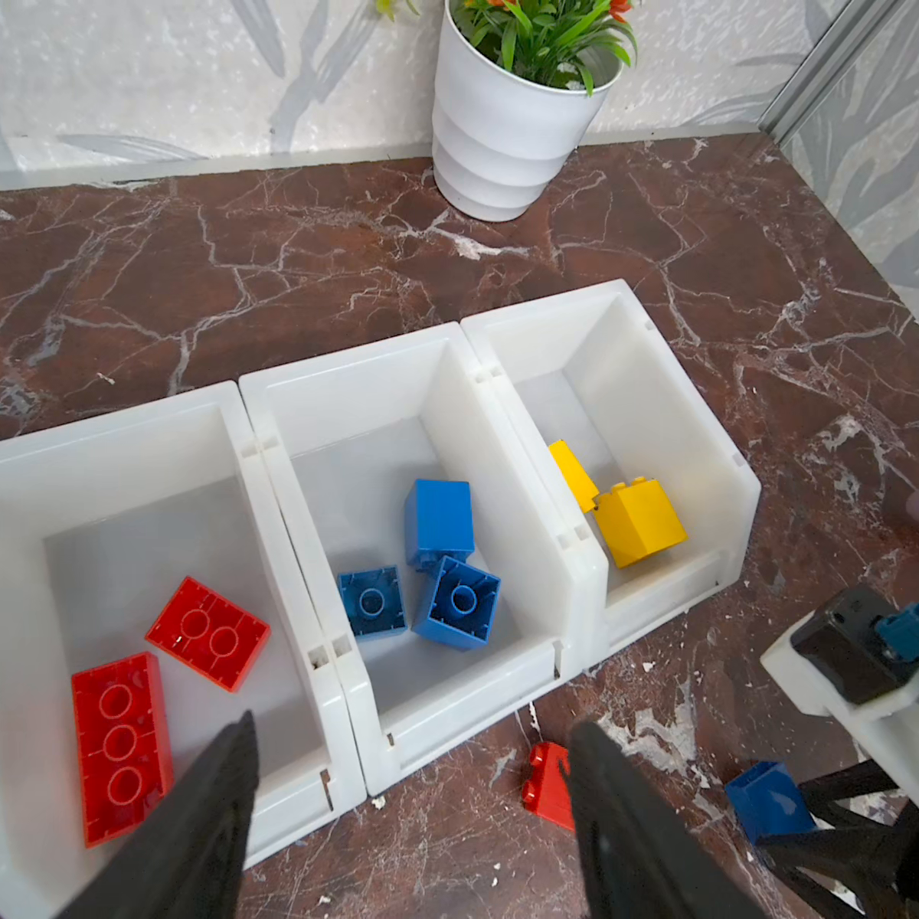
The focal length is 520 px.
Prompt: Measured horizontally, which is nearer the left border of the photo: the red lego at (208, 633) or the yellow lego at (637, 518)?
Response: the red lego

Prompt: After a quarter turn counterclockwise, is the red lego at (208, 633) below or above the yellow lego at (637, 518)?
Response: below

